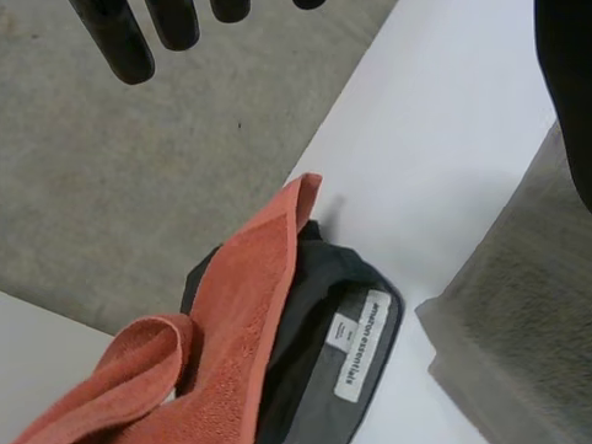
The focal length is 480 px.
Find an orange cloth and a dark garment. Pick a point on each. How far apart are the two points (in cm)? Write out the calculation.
Orange cloth: at (109, 429), depth ≈ 31.4 cm
Dark garment: at (306, 427), depth ≈ 28.4 cm
Offset across the image ≈ 13.1 cm
Depth offset = 31.4 - 28.4 = 3.0 cm
Straight-line distance = √(offset across the image² + depth offset²) = √(13.1² + 3.0²) = 13.4 cm
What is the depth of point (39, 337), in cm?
63.1
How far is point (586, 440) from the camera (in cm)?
18.5
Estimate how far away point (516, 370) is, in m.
0.23
